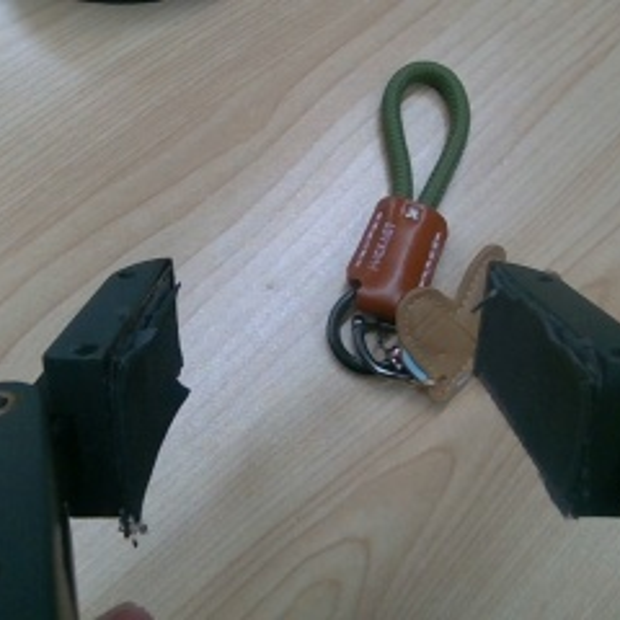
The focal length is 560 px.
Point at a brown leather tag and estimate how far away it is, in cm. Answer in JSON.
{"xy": [391, 267], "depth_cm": 17.4}
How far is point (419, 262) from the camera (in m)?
0.176
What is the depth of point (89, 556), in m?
0.157
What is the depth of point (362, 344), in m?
0.172
